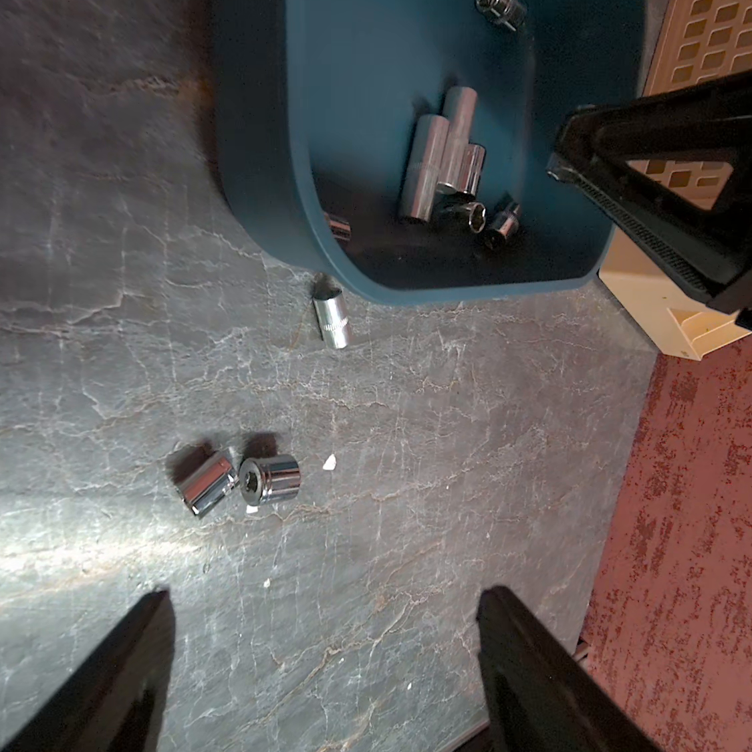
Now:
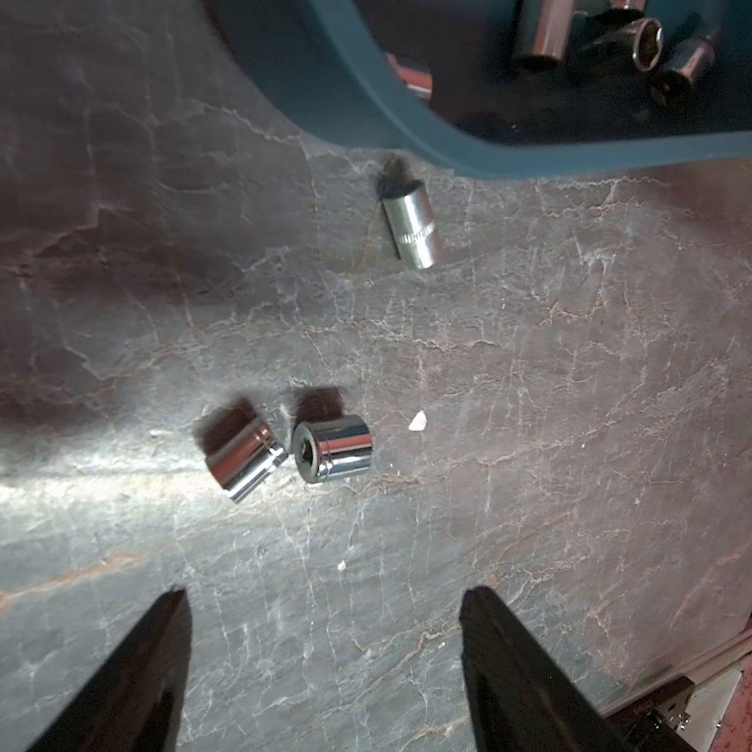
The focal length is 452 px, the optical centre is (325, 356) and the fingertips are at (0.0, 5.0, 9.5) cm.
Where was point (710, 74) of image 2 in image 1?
[516, 235]
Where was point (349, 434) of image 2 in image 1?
[286, 467]
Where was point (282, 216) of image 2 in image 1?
[245, 306]
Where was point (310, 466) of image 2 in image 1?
[254, 493]
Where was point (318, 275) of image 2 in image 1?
[266, 348]
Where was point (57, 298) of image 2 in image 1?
[83, 355]
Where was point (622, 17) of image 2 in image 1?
[463, 197]
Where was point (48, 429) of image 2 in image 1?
[59, 457]
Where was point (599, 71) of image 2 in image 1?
[450, 227]
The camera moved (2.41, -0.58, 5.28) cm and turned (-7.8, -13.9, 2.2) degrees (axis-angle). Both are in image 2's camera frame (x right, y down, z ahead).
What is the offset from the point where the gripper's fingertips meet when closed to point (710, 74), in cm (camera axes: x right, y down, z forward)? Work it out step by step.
Match in image 1: (516, 235)
Lens distortion: small, but non-square pixels can throw off triangulation
Depth: about 19.5 cm
Right of the camera: about 16.7 cm
Down from the camera: about -11.5 cm
Offset = (right, down, depth) - fingertips = (16.7, -11.5, 19.5) - (0.0, 5.0, 9.5) = (16.7, -16.5, 10.0) cm
Between the fingers? no
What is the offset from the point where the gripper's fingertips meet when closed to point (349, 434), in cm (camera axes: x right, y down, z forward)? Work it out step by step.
Match in image 1: (286, 467)
Lens distortion: small
With the camera's turn undone = (286, 467) rotated by (7.8, 13.9, -2.2) degrees = (399, 403)
Disparity in x = 399 - 349 = 50 px
Pixels from centre = 399 - 325 = 74 px
Depth = (focal length * move right - pixels from centre * move ahead) / disparity = (452 * 2.41 - 74 * 5.28) / 50 = (1089.32 - 390.72) / 50 = 698.6 / 50 = 14.0 cm
Right of the camera = (x - centre x) * depth / focal length = (349 - 325) * 14.0 / 452 = 0.7 cm
Down from the camera = (y - centre y) * depth / focal length = (434 - 356) * 14.0 / 452 = 2.4 cm
Offset = (right, down, depth) - fingertips = (0.7, 2.4, 14.0) - (0.0, 5.0, 9.5) = (0.7, -2.6, 4.5) cm
Between the fingers? no
